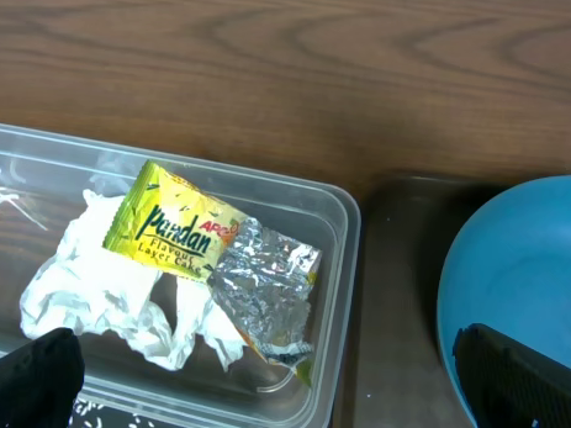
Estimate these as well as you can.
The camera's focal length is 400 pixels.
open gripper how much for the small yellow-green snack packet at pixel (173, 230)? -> 6.4 cm
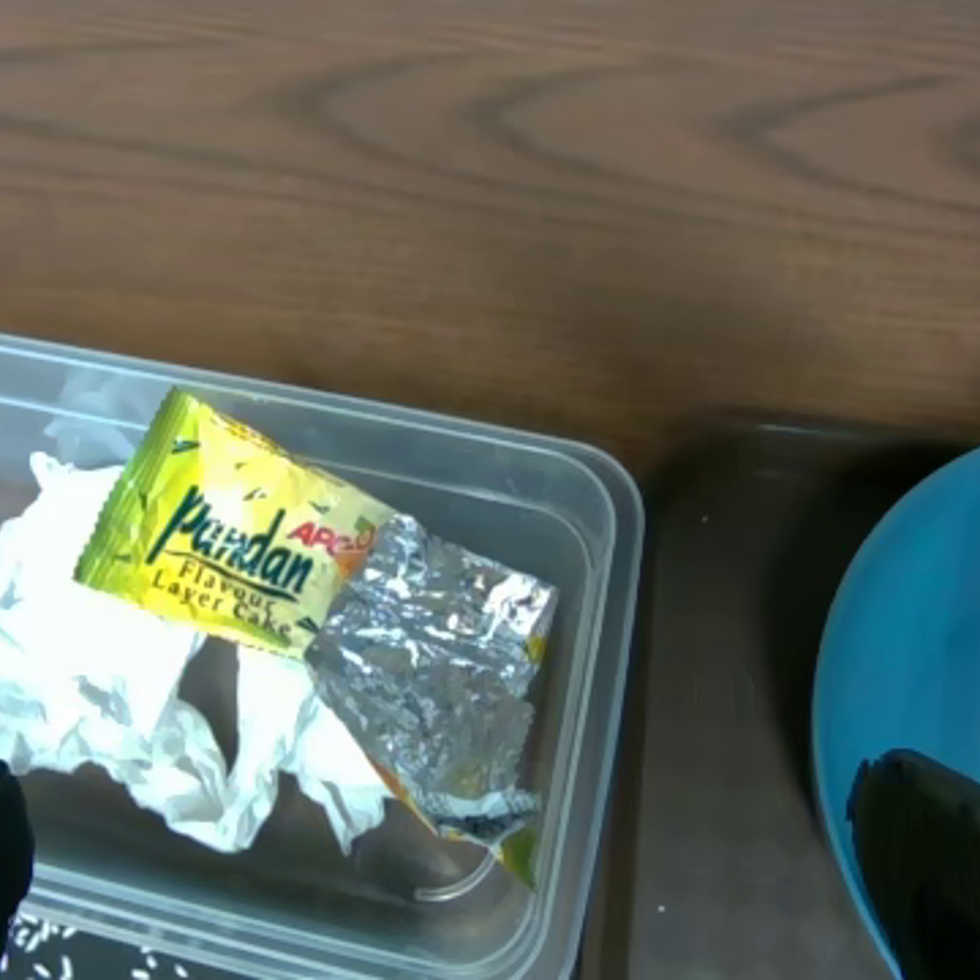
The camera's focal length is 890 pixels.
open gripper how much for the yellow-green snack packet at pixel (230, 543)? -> 6.4 cm
